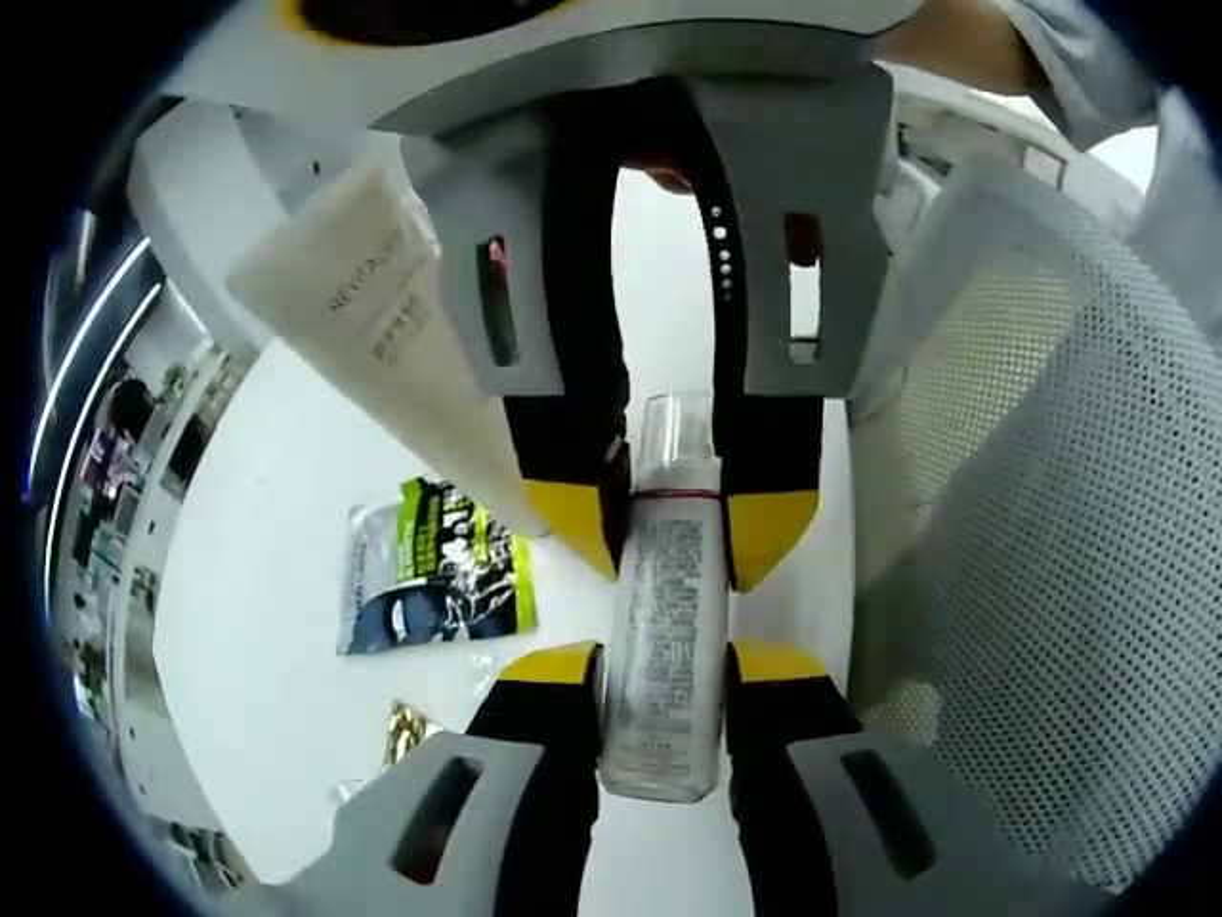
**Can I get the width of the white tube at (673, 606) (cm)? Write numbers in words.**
Three centimetres.

